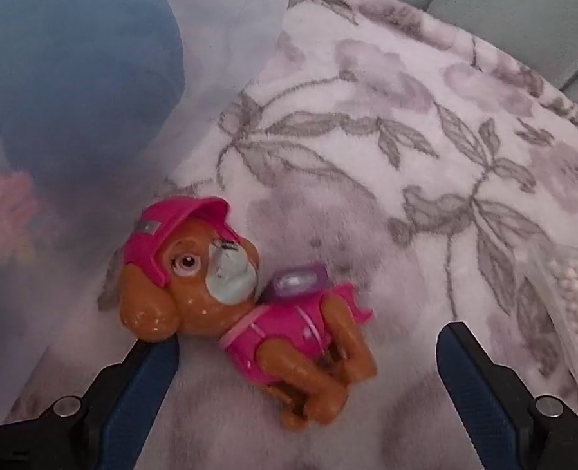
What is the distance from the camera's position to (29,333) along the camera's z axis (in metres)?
0.096

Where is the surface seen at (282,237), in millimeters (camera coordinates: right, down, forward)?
(-2, 1, 140)

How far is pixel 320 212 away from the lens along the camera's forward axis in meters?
0.147

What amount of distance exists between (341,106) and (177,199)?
102mm

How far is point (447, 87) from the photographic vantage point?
0.201m

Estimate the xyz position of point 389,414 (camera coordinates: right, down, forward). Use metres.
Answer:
(0.032, 0.058, 0.114)

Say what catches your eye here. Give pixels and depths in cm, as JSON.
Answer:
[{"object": "floral blanket", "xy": [435, 179], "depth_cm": 16.5}, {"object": "dark blue ball", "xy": [74, 69], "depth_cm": 7.1}]

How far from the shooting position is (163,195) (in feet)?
0.460

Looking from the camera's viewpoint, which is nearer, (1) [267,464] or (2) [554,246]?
(1) [267,464]

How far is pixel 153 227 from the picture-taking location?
0.331 ft

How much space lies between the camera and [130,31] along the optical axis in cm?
7.8

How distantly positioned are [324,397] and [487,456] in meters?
0.046

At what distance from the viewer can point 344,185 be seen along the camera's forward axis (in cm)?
15.5

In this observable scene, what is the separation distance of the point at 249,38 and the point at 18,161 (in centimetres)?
10.8

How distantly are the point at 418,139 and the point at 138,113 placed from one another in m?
0.127

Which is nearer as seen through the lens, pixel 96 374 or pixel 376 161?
pixel 96 374

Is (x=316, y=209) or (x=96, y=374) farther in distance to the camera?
(x=316, y=209)

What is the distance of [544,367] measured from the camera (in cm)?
12.8
